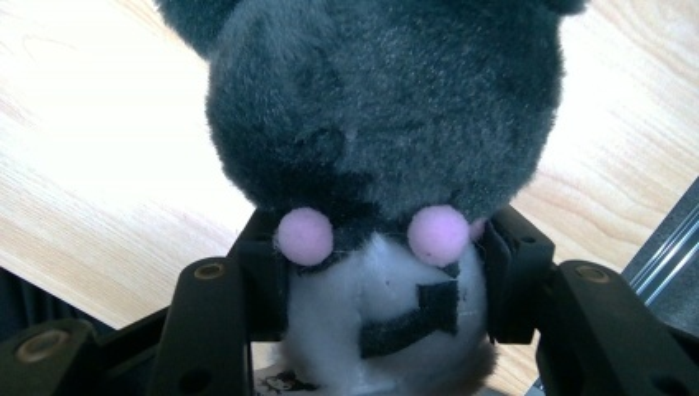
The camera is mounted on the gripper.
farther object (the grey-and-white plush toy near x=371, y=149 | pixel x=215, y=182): pixel x=215, y=182
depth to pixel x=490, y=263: 81 mm
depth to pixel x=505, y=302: 77 mm
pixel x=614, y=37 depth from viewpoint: 221 mm
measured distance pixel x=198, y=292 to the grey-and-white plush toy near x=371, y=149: 41 mm
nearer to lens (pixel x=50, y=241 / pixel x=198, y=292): pixel x=198, y=292
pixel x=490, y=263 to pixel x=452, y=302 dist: 14 mm
